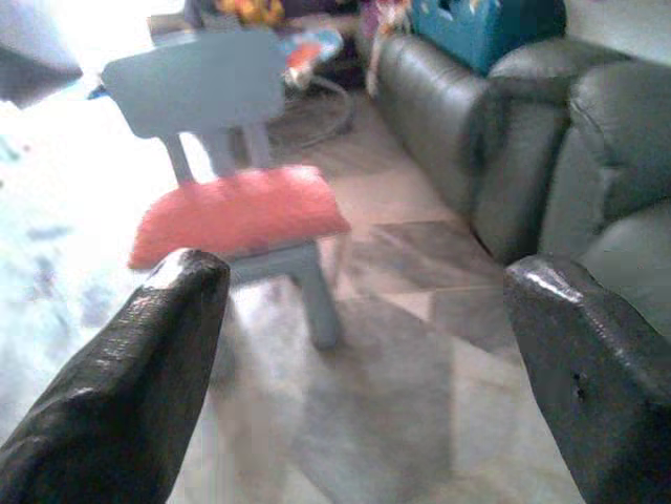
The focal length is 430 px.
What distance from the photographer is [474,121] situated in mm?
950

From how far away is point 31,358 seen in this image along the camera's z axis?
100.6 cm

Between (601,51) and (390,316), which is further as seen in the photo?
(390,316)

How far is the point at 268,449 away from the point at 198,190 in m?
0.528

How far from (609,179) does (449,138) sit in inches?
19.39

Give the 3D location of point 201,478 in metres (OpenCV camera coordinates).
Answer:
(-0.254, 0.421, 0.789)

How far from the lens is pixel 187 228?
2.600ft

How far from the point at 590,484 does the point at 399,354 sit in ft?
2.899

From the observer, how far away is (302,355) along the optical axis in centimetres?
95.1

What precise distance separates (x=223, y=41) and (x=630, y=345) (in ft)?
3.026

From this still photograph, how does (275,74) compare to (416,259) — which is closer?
(275,74)

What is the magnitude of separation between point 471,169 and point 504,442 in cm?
60.9

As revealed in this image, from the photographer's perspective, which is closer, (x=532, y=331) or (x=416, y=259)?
(x=532, y=331)

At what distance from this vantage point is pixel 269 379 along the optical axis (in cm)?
91.8

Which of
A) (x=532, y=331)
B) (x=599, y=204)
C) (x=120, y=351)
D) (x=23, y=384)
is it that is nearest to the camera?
(x=120, y=351)

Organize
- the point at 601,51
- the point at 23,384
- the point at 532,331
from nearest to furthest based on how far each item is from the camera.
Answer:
the point at 532,331 → the point at 601,51 → the point at 23,384

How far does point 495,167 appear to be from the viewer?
972mm

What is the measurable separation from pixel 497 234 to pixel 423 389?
40.9cm

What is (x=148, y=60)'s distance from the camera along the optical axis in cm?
81.1

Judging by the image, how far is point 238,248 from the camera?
78.0 centimetres

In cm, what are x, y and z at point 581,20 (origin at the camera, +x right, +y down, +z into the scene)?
(46.1, -43.8, 80.7)

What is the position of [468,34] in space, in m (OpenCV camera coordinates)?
(0.314, -0.527, 1.032)

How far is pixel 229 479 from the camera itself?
78.6cm
